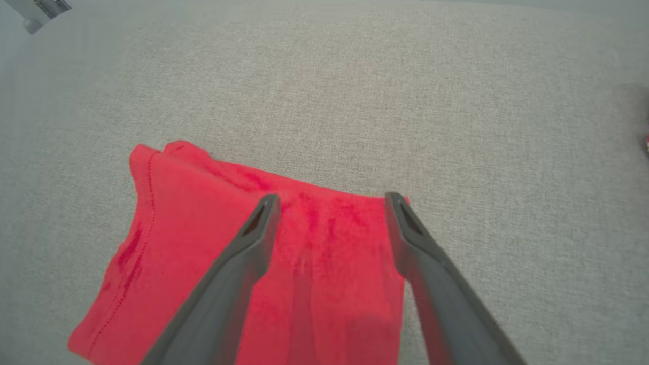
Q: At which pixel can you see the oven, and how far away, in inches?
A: Not visible.
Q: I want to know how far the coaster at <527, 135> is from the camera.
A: No coaster visible.
Q: Where in the image do you see a red garment, and how far from the camera (in inches)?
A: <204, 255>, 7.7 inches
